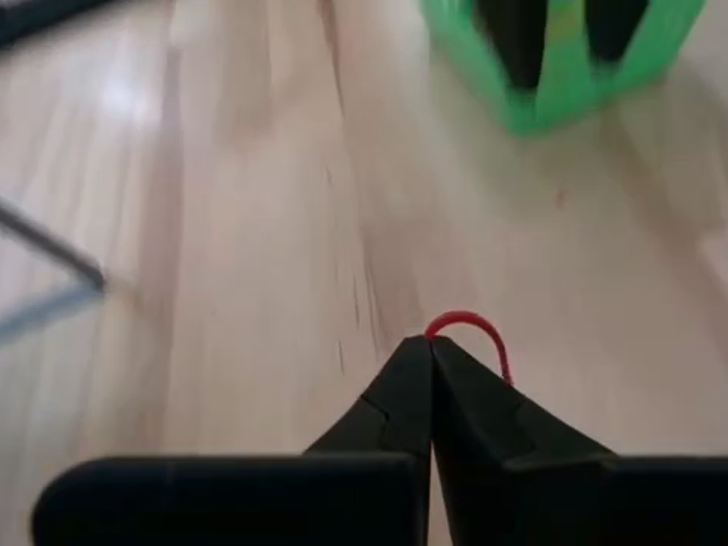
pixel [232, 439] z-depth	22 centimetres
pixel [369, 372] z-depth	22 centimetres
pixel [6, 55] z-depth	54 centimetres
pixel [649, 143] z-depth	23 centimetres
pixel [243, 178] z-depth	31 centimetres
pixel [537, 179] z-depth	24 centimetres
